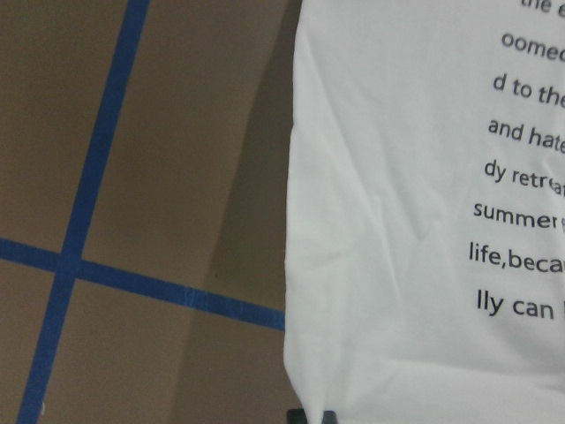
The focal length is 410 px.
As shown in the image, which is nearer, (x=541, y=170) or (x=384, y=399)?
(x=384, y=399)

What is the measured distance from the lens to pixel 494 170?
0.207 meters

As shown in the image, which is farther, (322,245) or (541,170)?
(541,170)

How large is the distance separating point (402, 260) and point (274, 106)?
9.7 centimetres

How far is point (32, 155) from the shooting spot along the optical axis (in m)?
0.196

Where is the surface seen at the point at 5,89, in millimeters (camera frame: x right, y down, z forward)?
(-131, -59, 193)

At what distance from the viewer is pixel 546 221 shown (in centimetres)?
20.7

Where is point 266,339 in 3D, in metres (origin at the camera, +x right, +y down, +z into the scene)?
(-0.008, 0.063, 0.208)

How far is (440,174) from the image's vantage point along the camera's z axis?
0.203 meters

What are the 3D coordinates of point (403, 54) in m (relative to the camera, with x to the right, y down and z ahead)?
(0.059, -0.079, 0.203)

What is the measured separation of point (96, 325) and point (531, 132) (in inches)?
9.40

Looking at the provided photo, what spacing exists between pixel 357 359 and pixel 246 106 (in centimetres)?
12.9

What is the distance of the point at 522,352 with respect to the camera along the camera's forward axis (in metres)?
0.195

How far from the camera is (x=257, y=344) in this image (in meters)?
0.208

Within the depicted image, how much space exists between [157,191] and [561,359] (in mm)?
212

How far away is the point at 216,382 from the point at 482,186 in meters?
0.166

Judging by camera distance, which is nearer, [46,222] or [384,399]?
[384,399]

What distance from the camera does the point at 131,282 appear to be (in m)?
0.202

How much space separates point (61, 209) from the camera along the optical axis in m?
0.198

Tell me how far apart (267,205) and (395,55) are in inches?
3.83

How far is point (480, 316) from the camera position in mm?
195
